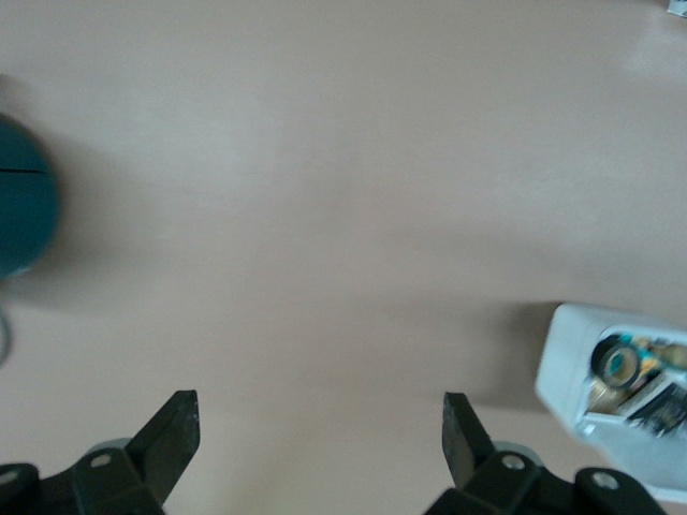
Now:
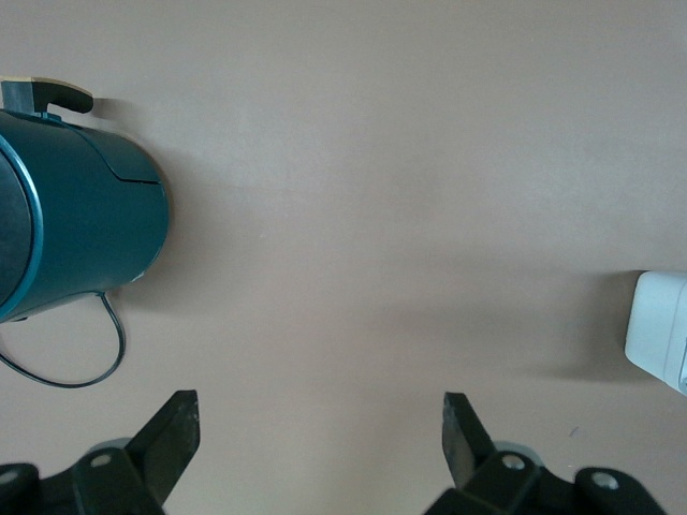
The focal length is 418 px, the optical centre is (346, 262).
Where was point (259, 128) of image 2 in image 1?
[161, 119]
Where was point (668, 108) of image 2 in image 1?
[598, 134]
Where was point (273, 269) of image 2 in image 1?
[171, 272]
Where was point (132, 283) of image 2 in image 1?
[18, 276]
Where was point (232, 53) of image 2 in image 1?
[133, 33]
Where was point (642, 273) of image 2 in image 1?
[559, 304]
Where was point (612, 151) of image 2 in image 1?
[538, 174]
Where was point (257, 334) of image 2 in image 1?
[153, 339]
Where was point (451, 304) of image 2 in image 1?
[359, 322]
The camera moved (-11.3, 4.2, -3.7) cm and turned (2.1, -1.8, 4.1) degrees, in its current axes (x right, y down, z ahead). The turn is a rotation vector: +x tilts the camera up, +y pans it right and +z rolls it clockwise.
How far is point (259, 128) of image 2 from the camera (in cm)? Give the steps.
In image 1: (161, 119)
Lens distortion: small
With the camera's turn undone = (161, 119) rotated by (-2.1, 1.8, -4.1) degrees = (170, 150)
Shift in x = 170 - 259 = -89 px
Pixels from centre = 170 - 346 = -176 px
Depth = (focal length × move right - pixels from centre × move ahead) / shift = (418 × (-11.3) - (-176) × (-3.7)) / (-89) = (-4723.4 - 651.2) / (-89) = -5374.6 / (-89) = 60.4 cm
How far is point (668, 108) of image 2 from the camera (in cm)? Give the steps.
In image 1: (598, 134)
Lens distortion: small
With the camera's turn undone = (598, 134) rotated by (-2.1, 1.8, -4.1) degrees = (604, 130)
Shift in x = 604 - 668 = -64 px
Pixels from centre = 604 - 346 = 258 px
Depth = (focal length × move right - pixels from centre × move ahead) / shift = (418 × (-11.3) - 258 × (-3.7)) / (-64) = (-4723.4 - (-954.6)) / (-64) = -3768.8 / (-64) = 58.9 cm
